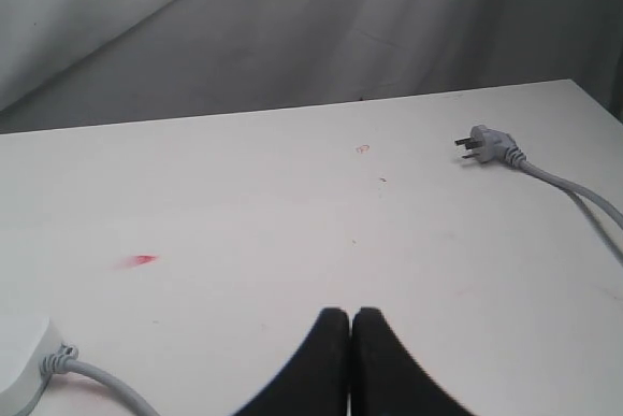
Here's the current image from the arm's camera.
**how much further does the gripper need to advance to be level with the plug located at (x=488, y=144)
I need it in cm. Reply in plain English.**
Looking down the gripper's axis, the fingertips are behind the plug located at (x=488, y=144) by 40 centimeters.

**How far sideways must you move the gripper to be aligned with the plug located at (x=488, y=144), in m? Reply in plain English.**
The lateral move that lines the hand up with the plug located at (x=488, y=144) is 0.14 meters right.

